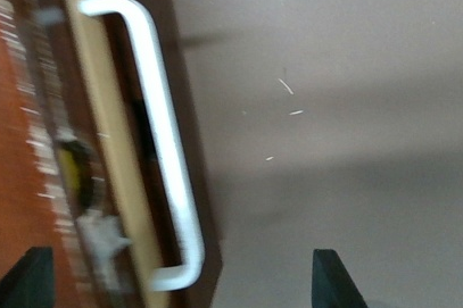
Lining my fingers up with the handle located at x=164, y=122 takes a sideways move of 0.5 inches left.
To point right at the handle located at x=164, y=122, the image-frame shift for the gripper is up.
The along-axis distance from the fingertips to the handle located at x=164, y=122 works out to 2.5 inches.
